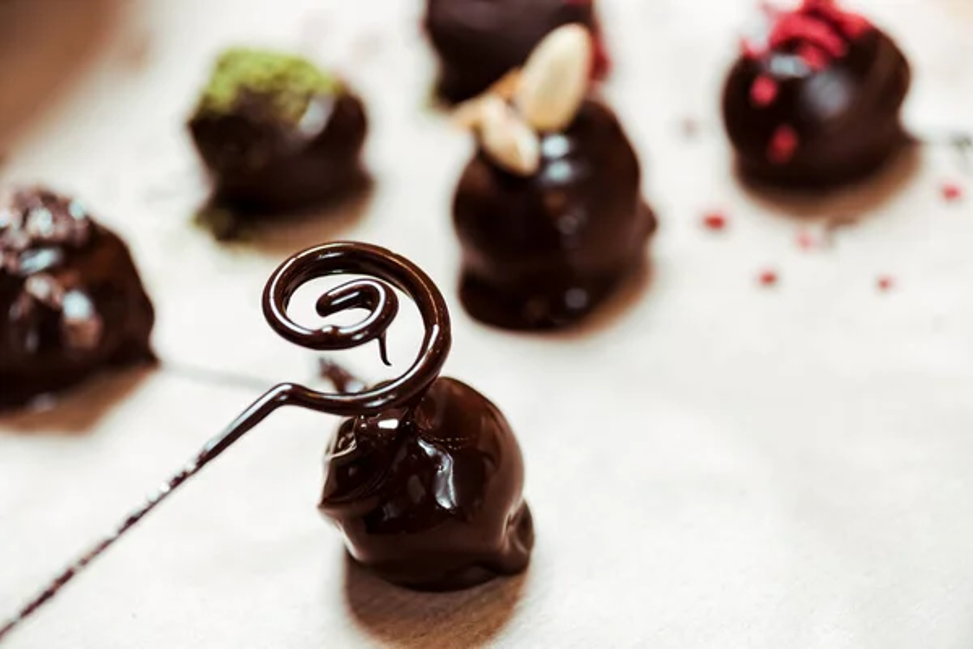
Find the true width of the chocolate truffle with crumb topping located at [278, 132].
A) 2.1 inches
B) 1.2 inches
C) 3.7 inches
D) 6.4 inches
B)
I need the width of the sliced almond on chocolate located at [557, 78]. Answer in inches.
0.4 inches
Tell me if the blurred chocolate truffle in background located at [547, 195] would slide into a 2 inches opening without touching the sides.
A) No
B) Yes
B)
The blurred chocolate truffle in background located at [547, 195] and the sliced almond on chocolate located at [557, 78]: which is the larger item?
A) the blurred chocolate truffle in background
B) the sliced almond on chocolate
A)
